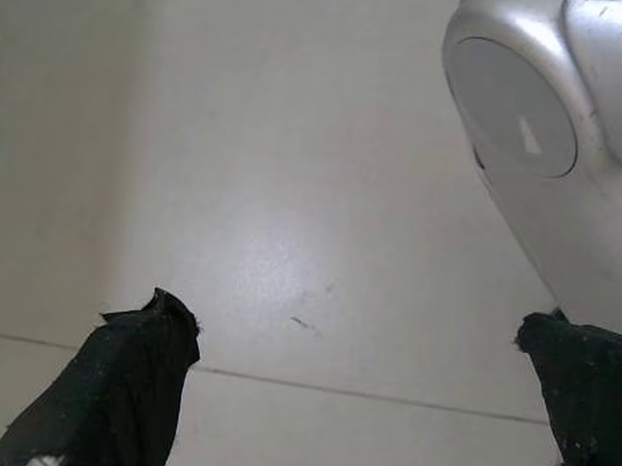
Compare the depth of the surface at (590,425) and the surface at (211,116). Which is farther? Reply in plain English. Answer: In terms of distance to the camera, between the surface at (590,425) and the surface at (211,116) the larger belongs to the surface at (211,116).
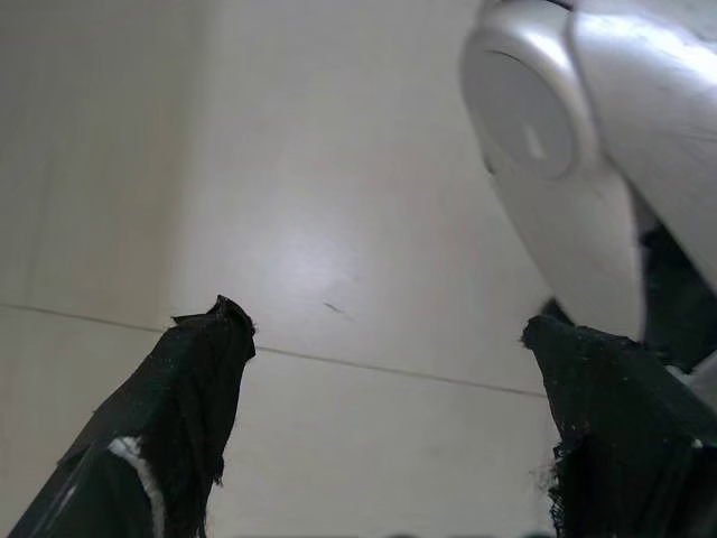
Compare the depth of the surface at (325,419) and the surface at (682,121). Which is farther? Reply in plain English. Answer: In terms of distance to the camera, between the surface at (325,419) and the surface at (682,121) the larger belongs to the surface at (325,419).
